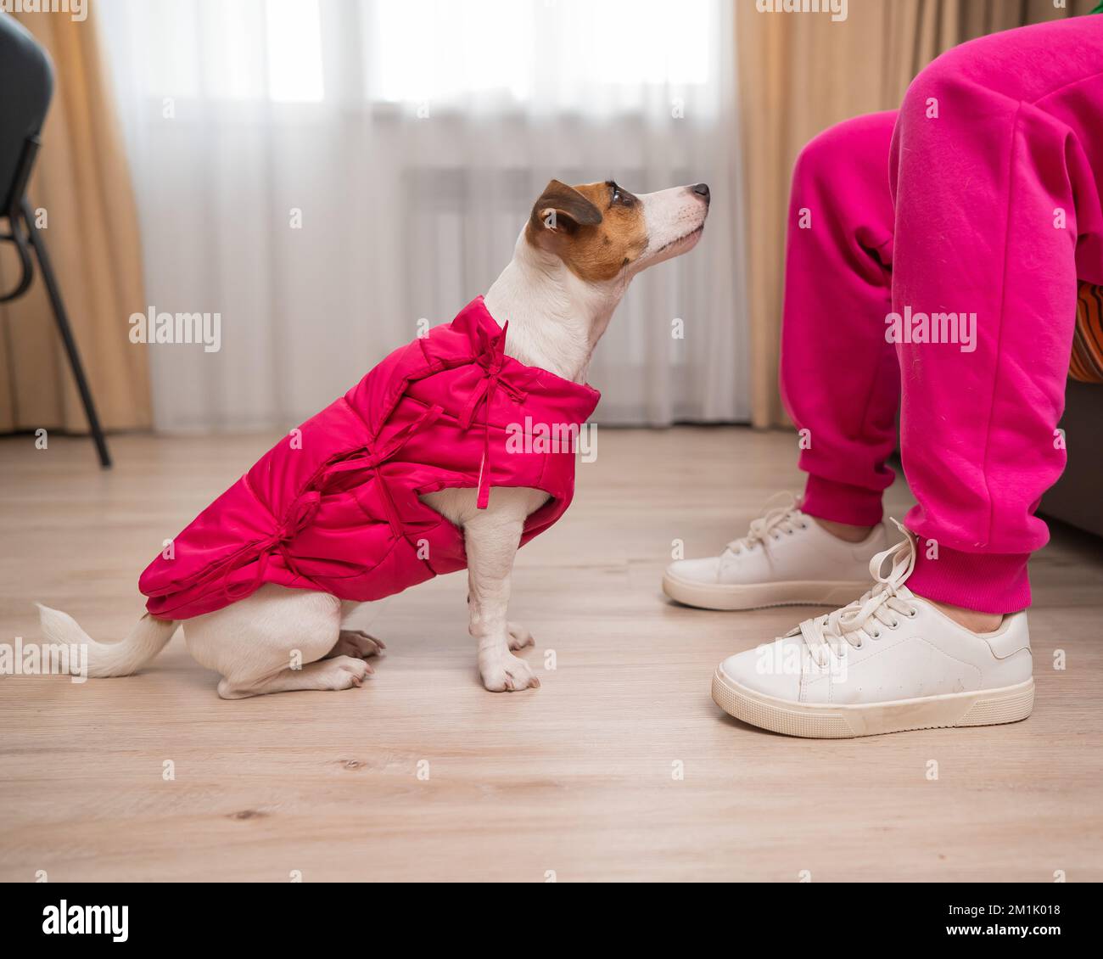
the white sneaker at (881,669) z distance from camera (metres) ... 1.118
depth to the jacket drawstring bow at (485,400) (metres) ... 1.190
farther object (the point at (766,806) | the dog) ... dog
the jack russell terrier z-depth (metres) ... 1.186
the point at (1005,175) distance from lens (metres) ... 1.066
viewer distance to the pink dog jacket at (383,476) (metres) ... 1.191
